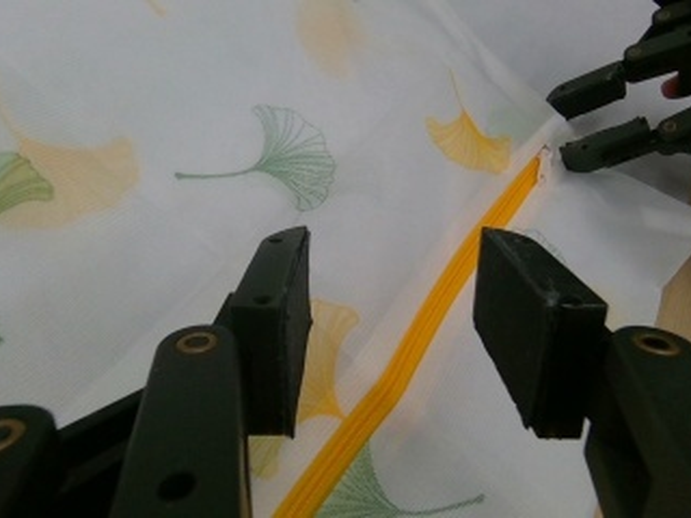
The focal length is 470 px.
Query: what is distance of the orange zipper @ <419, 333> to the camera
Answer in inches.
Result: 7.0
Query: How far is pixel <57, 281> from where the picture was taken (inches)?
Result: 5.6
Query: Distance of pixel <614, 421> from the lens (inches)?
Result: 2.7
Query: Which of pixel <240, 314> or pixel <378, 387> is the shorter distance from the camera?
Result: pixel <240, 314>
Query: From this vantage point, how far off is pixel <340, 203> (inches)?
Result: 7.4
Query: Please give distance of pixel <234, 113> from pixel <156, 48>. Answer in inches.
Result: 1.5
Query: Please report the distance between the lens and pixel <234, 113>. Answer in inches.
Result: 7.3
Query: From this vantage point, how far off is pixel <156, 48> (inches)?
Result: 7.2
